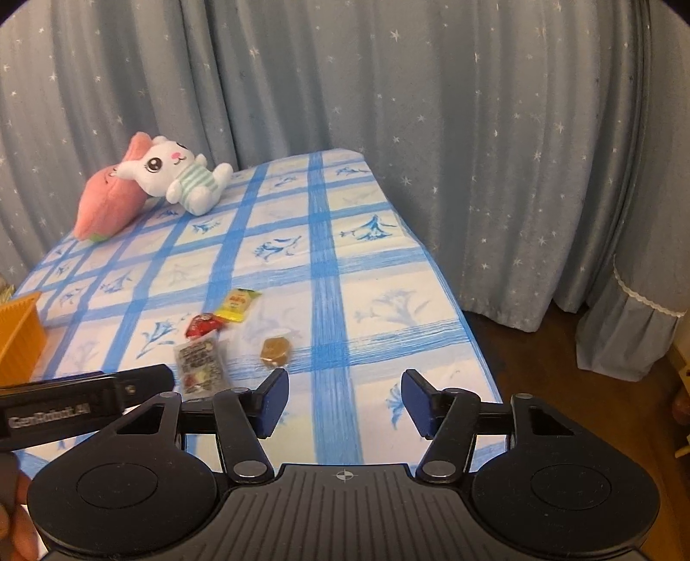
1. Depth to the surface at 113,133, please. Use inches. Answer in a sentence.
I'd say 23.3 inches.
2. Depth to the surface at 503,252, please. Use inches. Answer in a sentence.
I'd say 39.5 inches.
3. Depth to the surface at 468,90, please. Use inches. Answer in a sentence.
I'd say 26.2 inches.
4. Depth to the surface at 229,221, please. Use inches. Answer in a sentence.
I'd say 17.9 inches.
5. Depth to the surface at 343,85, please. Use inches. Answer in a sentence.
I'd say 24.7 inches.
